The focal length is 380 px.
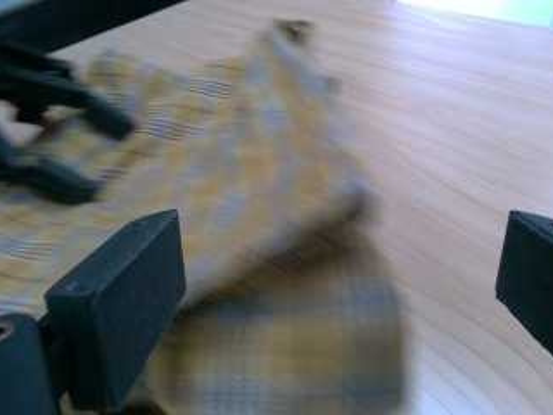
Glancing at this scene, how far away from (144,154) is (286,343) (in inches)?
7.74

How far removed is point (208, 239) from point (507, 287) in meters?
0.147

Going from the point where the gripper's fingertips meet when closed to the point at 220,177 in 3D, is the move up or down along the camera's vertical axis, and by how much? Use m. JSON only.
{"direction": "up", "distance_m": 0.026}

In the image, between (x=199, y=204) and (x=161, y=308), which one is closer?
(x=161, y=308)

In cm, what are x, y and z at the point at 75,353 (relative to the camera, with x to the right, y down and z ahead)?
(-3.4, 2.4, 6.5)

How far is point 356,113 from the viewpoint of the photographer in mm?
301

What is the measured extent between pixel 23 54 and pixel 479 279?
33.4 centimetres

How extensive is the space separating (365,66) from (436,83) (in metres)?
0.074

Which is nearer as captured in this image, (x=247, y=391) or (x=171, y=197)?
(x=247, y=391)

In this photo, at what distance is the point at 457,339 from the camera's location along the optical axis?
0.539 feet

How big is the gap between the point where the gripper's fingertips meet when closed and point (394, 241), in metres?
0.107

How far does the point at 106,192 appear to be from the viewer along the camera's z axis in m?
0.270

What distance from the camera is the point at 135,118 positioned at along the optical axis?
331 mm

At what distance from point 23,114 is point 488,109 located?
36.4cm

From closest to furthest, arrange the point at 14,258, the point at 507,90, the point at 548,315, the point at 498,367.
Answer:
the point at 548,315 < the point at 498,367 < the point at 14,258 < the point at 507,90

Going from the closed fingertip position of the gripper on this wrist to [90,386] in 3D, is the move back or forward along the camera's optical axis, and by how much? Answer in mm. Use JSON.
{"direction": "back", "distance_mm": 45}

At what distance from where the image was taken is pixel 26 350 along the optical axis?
58mm

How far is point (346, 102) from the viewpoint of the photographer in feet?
1.031

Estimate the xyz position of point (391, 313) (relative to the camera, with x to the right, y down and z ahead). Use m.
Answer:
(0.052, 0.048, 0.167)

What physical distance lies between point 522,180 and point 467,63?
16.9 cm

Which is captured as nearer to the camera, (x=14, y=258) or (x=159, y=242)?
(x=159, y=242)

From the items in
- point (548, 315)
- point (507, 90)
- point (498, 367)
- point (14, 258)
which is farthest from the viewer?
point (507, 90)

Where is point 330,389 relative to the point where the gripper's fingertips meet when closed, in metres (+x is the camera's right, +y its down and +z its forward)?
(0.005, 0.070, 0.044)

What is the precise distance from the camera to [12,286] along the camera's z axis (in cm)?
21.6

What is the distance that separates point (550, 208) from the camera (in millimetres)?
207

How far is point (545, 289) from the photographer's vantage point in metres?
0.076

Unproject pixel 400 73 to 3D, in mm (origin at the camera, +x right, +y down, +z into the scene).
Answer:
(116, -125, 342)
